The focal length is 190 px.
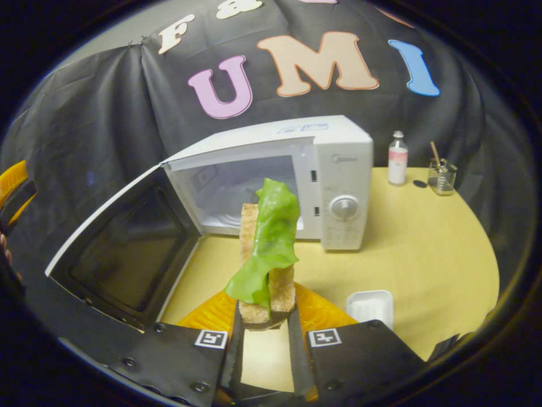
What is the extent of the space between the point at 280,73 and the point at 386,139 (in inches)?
18.87

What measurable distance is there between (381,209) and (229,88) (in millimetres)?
735

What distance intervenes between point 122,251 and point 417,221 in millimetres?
660

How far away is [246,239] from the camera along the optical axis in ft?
0.400

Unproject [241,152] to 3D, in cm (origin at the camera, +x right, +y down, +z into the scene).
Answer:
(-5.1, -10.2, 30.2)

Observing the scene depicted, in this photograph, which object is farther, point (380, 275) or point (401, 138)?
point (401, 138)

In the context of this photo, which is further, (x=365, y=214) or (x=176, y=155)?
(x=176, y=155)

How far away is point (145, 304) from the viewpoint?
23.4cm

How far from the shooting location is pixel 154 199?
0.322m

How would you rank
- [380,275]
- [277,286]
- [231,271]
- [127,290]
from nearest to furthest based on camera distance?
[277,286] → [127,290] → [380,275] → [231,271]

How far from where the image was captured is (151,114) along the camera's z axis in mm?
702

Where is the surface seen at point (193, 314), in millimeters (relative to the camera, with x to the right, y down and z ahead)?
(-46, 75, 81)

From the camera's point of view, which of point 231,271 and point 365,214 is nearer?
point 365,214

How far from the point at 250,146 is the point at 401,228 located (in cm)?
40.7

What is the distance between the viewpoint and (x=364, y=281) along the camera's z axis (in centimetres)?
27.8

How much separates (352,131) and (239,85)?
1.838 feet

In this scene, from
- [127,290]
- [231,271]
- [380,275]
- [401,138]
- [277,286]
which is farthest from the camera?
[401,138]

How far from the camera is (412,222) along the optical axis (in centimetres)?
36.3

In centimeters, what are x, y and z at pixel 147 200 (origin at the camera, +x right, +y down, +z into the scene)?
(-24.6, -0.9, 29.8)

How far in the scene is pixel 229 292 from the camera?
9.3 centimetres

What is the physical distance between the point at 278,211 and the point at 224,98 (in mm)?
736

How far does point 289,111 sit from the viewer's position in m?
0.597

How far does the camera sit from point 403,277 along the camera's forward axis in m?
0.253
